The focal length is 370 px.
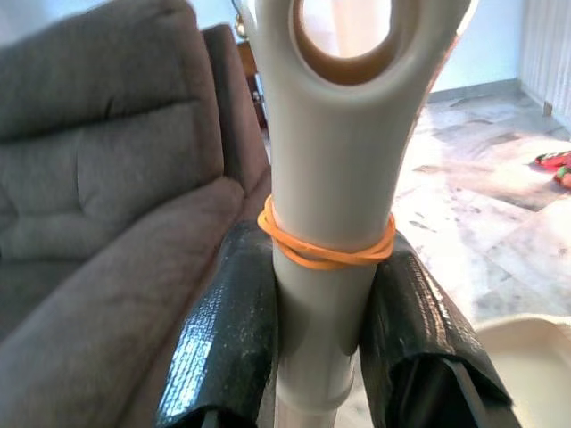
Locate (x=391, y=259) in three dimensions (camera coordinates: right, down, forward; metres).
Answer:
(0.021, 0.010, 0.075)

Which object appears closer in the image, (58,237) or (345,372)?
(345,372)

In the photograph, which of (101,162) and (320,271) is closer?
(320,271)

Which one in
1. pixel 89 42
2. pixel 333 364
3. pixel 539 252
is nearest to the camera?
pixel 333 364

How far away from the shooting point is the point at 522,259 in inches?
46.34

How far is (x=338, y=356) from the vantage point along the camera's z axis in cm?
8.1

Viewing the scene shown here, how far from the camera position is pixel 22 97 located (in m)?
0.847

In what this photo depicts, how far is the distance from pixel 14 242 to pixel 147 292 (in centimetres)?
63.0

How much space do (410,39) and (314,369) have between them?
70mm

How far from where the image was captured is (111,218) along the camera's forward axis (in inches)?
33.63

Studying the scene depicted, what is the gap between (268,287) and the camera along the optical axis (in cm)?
6.8

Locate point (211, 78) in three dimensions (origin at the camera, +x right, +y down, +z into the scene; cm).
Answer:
(-18.1, -31.5, 86.2)

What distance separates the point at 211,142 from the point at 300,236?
83.4cm

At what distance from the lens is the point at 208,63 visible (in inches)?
33.71

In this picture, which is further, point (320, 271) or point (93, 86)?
point (93, 86)

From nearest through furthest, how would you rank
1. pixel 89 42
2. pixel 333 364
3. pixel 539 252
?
pixel 333 364
pixel 89 42
pixel 539 252

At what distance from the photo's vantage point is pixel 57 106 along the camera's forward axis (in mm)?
831

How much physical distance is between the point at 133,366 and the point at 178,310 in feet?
0.377

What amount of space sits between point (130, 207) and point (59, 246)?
0.800ft

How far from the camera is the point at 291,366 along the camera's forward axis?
85 mm

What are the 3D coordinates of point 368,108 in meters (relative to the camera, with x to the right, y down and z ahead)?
(0.013, -0.017, 0.060)

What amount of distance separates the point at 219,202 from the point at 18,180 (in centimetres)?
52.5

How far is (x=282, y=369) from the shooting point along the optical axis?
8.7cm
